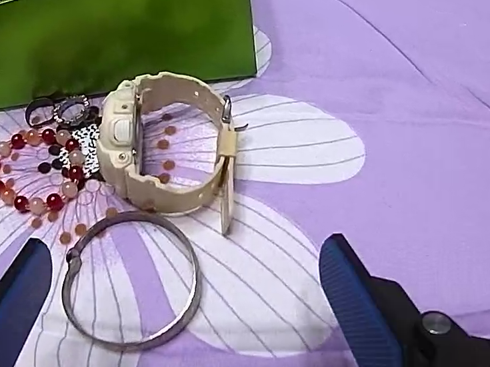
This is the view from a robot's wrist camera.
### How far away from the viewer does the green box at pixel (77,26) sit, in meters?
Close to 0.19m.

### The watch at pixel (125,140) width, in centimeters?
Somewhere near 6cm.

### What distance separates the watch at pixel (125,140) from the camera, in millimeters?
The watch at pixel (125,140) sits about 161mm away.

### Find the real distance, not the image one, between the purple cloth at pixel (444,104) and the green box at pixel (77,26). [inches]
Estimated: 8in.

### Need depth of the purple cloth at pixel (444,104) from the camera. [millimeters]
About 186mm.

